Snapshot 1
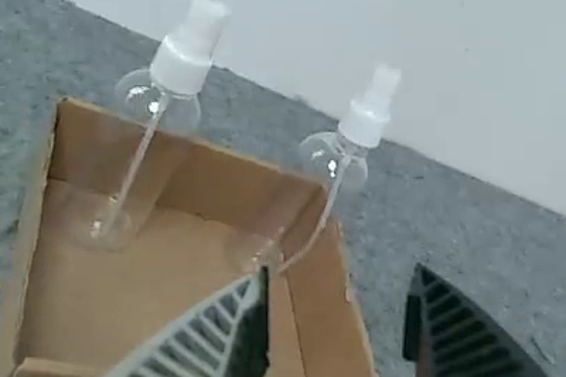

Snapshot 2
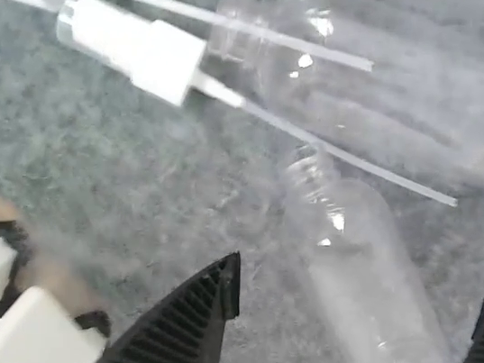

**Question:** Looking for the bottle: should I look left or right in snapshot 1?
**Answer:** left

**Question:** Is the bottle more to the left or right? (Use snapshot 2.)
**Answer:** right

